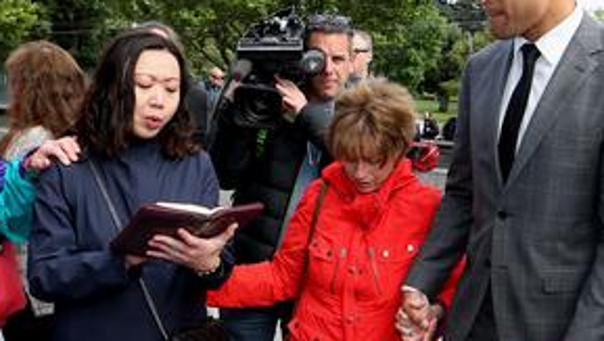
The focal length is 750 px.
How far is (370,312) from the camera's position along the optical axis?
217 centimetres

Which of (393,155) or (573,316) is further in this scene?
(393,155)

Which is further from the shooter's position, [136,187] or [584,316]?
[136,187]

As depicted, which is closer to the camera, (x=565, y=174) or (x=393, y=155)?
(x=565, y=174)

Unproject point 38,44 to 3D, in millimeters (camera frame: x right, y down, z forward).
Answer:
(-1037, -489, 3189)

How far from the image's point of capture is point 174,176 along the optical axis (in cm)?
218

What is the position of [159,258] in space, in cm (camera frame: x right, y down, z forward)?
(-36, 23, 198)

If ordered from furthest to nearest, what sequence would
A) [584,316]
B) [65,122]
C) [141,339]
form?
[65,122] > [141,339] > [584,316]

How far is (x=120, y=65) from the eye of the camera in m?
2.11

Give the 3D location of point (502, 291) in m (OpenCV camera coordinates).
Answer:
(0.52, 0.31, 1.87)

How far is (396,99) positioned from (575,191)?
651mm

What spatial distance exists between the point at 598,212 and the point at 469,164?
1.44 feet

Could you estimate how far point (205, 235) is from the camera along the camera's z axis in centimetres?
195

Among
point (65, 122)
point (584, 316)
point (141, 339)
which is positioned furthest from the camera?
point (65, 122)

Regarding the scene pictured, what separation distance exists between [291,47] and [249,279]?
91 cm

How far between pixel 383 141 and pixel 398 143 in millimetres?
62

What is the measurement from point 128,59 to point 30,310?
93 centimetres

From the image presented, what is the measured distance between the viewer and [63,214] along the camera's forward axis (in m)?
2.07

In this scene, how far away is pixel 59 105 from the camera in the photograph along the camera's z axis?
3084 millimetres

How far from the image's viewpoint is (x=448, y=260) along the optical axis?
7.03 ft

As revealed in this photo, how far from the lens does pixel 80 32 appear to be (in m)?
37.9

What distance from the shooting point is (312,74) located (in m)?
2.89

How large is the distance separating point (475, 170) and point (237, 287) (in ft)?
2.93
